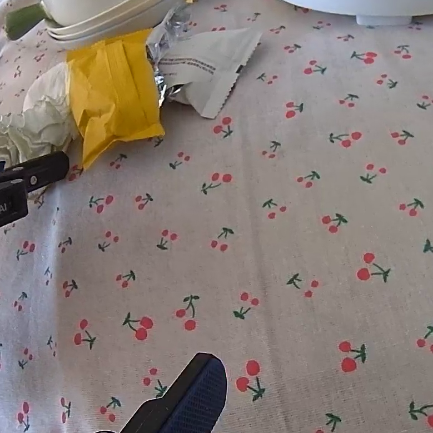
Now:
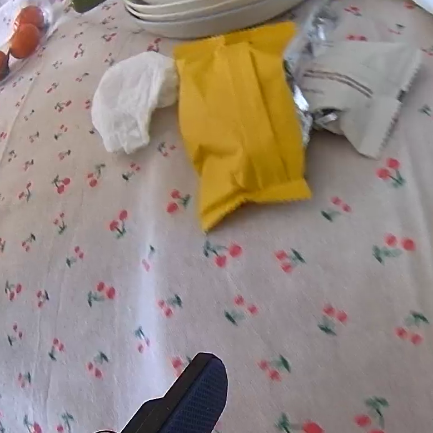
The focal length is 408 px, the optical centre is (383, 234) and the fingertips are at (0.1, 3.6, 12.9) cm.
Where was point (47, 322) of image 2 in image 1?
out of view
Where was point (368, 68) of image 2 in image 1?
[214, 51]
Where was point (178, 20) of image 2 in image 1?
[85, 36]
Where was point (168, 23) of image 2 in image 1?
[78, 40]
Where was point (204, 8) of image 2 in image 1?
[103, 23]
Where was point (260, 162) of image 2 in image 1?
[127, 114]
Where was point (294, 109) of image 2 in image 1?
[153, 78]
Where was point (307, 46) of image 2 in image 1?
[163, 39]
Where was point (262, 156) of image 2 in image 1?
[129, 109]
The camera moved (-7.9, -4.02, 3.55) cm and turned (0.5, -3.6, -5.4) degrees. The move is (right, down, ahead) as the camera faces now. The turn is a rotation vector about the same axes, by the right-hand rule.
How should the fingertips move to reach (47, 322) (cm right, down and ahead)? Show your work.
Match in image 1: out of view, so can't triangulate
Depth ≈ 15.9 cm
Right of the camera ≈ -18.0 cm
Down from the camera ≈ 4.7 cm
From the fingertips = (right, down, depth) − fingertips = (-18.0, 4.7, 15.9) − (0.1, 3.6, 12.9) = (-18.1, 1.1, 3.0) cm
Between the fingers? no
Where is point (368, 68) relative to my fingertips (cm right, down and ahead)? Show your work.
Match in image 1: (214, 51)
Lens distortion: too large to triangulate
Depth ≈ 20.9 cm
Right of the camera ≈ -0.8 cm
Down from the camera ≈ -9.0 cm
From the fingertips = (right, down, depth) − fingertips = (-0.8, -9.0, 20.9) − (0.1, 3.6, 12.9) = (-0.9, -12.6, 8.0) cm
Between the fingers? no
